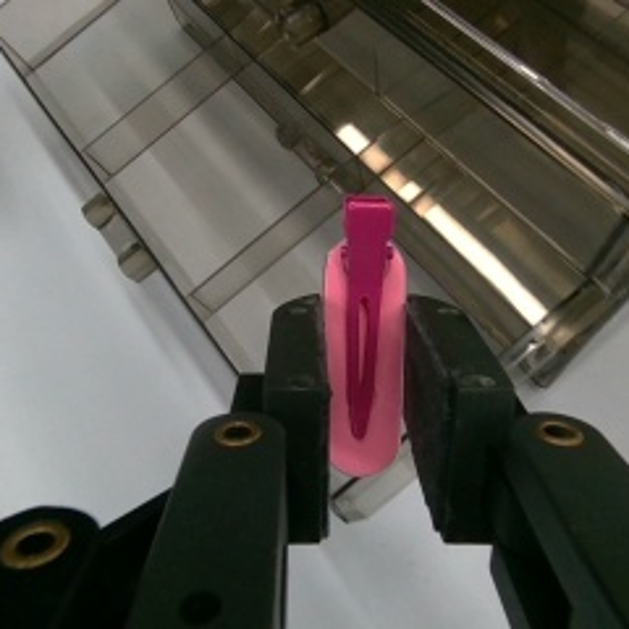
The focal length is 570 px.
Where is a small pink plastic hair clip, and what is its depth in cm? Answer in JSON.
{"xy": [365, 344], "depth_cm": 10.2}
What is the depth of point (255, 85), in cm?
25.0
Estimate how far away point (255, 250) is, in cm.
22.4
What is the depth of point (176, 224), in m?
0.24
